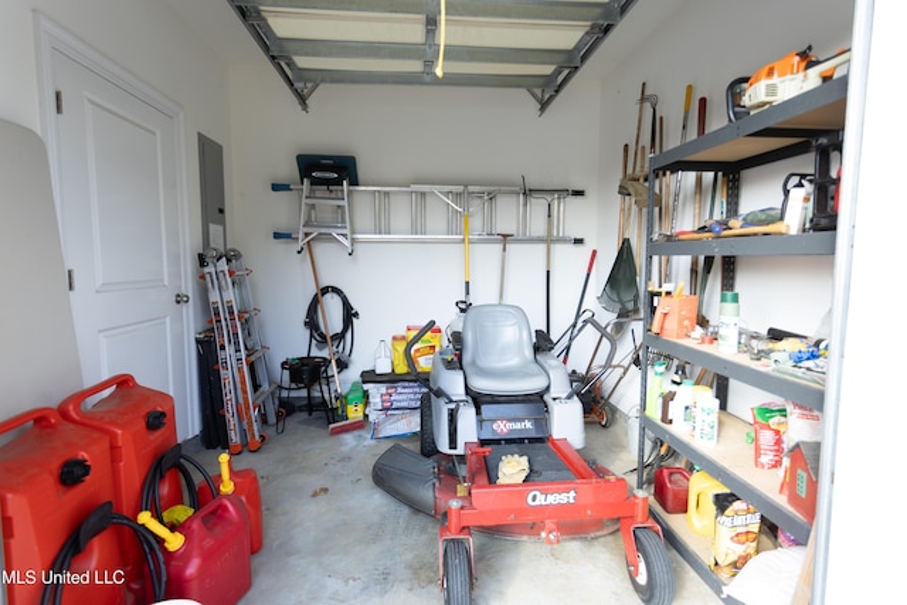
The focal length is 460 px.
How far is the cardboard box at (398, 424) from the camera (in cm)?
319.1
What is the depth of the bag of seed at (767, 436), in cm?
162.9
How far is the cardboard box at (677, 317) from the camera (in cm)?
195.1
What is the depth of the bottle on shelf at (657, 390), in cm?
209.6
